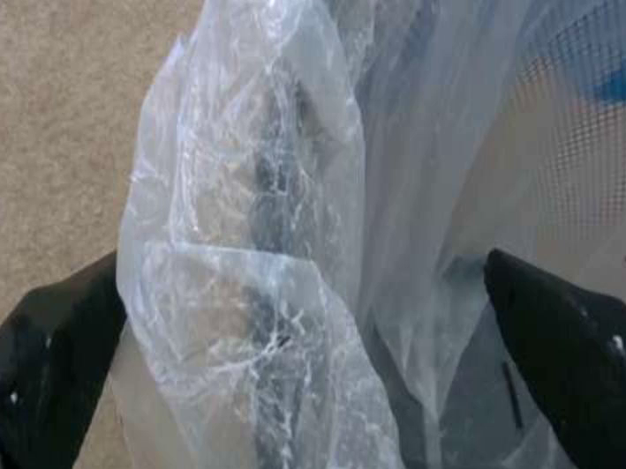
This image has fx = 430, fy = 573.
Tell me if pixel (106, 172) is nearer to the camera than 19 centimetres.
no
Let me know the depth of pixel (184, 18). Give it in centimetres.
roughly 38.0 centimetres
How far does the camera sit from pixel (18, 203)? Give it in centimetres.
roughly 32.7 centimetres
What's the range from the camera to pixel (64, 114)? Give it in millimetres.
roughly 349 millimetres
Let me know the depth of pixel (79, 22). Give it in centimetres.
roughly 37.3 centimetres
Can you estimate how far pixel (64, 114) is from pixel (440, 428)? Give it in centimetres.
roughly 34.4 centimetres
